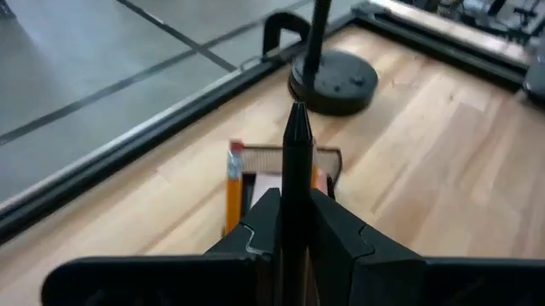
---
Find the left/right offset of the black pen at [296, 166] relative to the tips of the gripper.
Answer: 0.3 cm left, roughly.
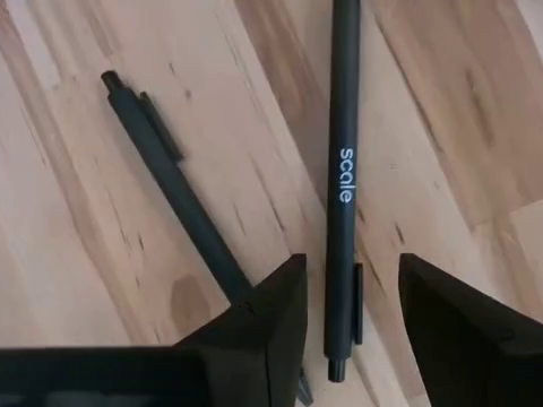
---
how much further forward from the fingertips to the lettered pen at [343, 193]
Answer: I'd say 2.2 cm.
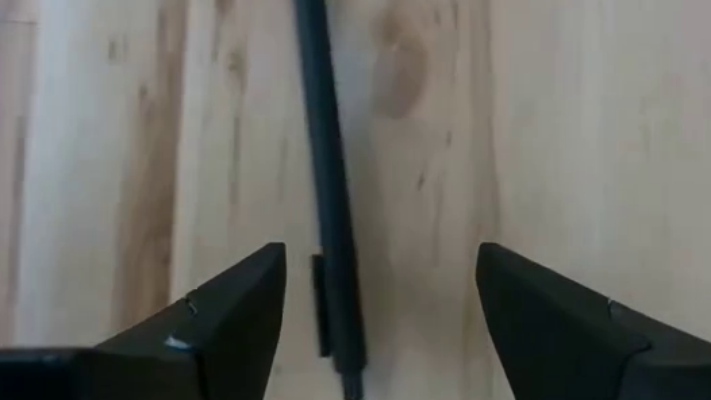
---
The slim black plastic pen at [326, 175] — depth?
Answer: 13.0 cm from the camera.
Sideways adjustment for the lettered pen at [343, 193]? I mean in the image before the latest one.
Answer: 0.4 cm left.
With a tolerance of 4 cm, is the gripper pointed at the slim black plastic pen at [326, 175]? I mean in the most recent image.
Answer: yes
